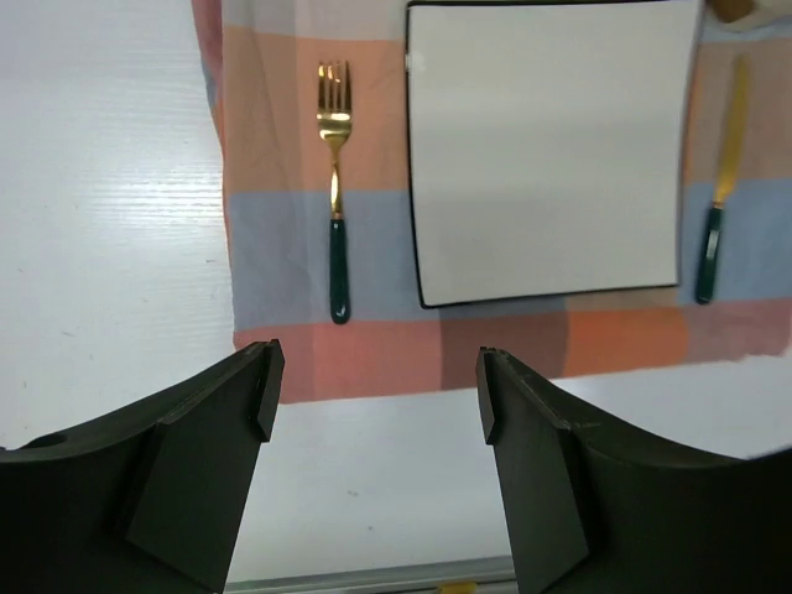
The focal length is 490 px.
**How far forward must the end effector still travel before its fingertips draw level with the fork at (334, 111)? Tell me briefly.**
About 9.3 in.

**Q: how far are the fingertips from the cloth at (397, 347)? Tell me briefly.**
I'd put it at 9.4 in.

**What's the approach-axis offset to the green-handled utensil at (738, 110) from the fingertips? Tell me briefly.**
Around 10.7 in to go.

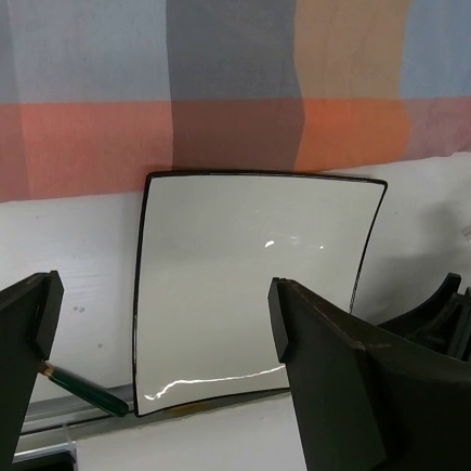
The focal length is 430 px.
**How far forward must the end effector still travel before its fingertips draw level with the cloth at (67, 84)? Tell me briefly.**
About 6.9 in.

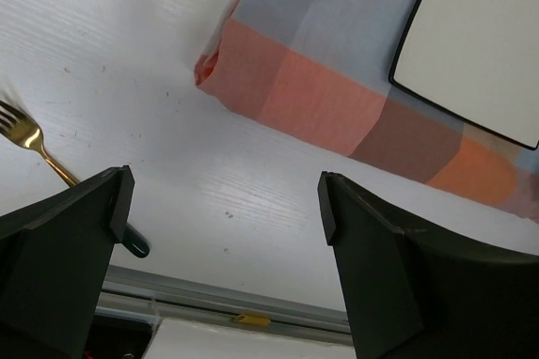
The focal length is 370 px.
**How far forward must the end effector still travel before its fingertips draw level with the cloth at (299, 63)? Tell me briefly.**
About 6.2 in.

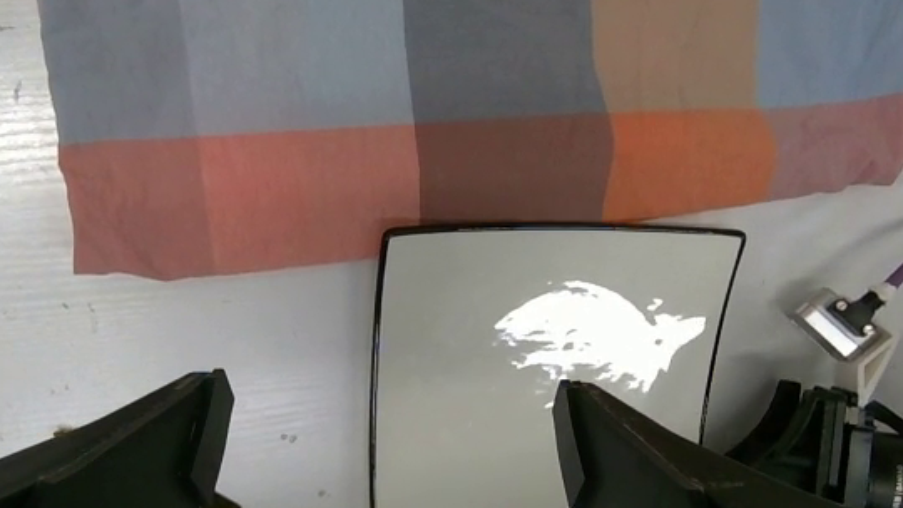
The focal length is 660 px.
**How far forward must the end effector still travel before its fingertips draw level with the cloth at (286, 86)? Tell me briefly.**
About 7.7 in.

